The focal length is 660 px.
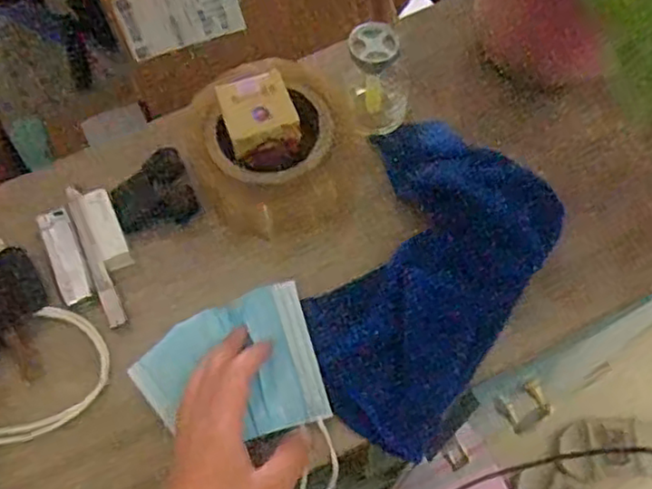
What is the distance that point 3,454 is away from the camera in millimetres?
428

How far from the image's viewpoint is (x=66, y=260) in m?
0.483

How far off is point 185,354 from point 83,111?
800 millimetres

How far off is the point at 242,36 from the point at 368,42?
0.320 m

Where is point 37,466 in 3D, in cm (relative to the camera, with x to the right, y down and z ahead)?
(-18.9, 14.6, 43.3)

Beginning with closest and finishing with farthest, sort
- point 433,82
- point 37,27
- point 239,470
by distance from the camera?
point 239,470 → point 433,82 → point 37,27

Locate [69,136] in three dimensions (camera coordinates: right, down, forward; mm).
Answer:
(-429, -181, 1106)

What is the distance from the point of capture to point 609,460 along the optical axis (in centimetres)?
126.0

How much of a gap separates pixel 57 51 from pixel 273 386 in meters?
0.857

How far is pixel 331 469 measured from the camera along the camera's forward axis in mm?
425

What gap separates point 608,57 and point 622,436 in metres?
0.961

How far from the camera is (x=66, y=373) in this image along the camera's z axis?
45.7 centimetres

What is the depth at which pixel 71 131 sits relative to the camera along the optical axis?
1105 mm

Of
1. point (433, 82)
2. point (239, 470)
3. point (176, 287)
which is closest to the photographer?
point (239, 470)

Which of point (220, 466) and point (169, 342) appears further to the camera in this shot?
point (169, 342)

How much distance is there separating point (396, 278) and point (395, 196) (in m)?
0.076

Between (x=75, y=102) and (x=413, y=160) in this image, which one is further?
(x=75, y=102)

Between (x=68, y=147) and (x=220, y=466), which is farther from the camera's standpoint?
(x=68, y=147)

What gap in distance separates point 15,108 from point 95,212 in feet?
2.220

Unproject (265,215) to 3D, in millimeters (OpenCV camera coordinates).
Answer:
(-45, -22, 486)

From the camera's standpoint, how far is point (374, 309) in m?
0.454

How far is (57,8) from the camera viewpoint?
3.481 feet

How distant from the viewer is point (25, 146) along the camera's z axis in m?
1.055
